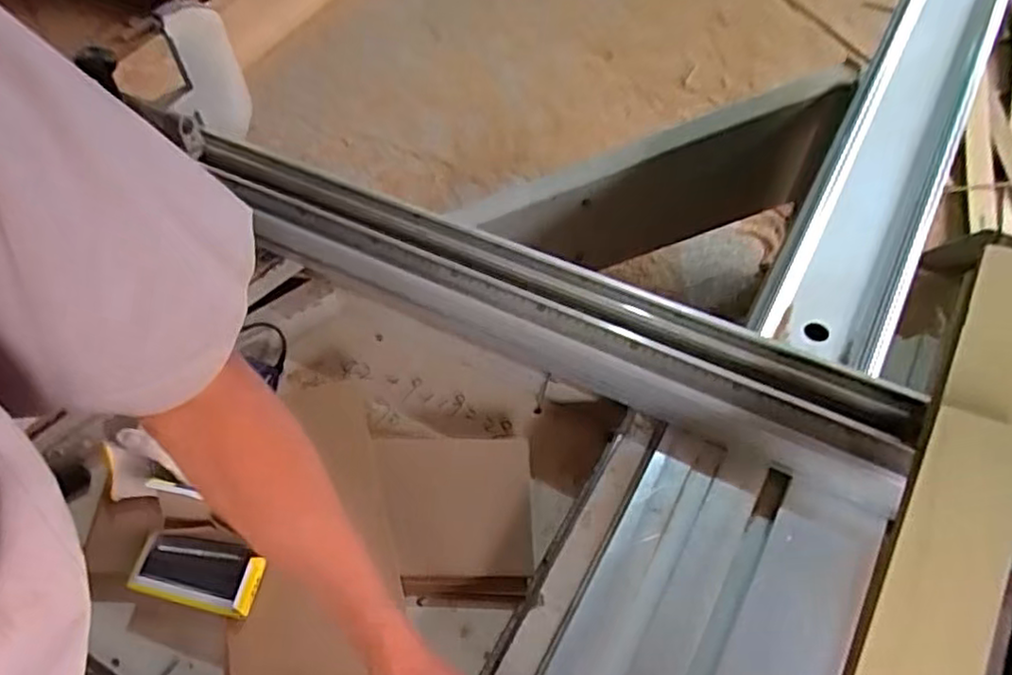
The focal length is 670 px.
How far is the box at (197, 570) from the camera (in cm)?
65.4
